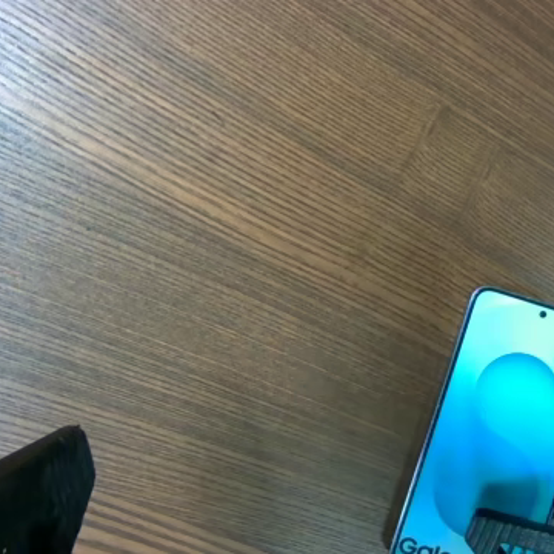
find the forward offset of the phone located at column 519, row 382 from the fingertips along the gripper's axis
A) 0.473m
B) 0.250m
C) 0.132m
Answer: C
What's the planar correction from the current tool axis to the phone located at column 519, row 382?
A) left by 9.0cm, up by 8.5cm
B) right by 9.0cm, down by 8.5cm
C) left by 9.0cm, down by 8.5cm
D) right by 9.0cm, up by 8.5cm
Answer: B
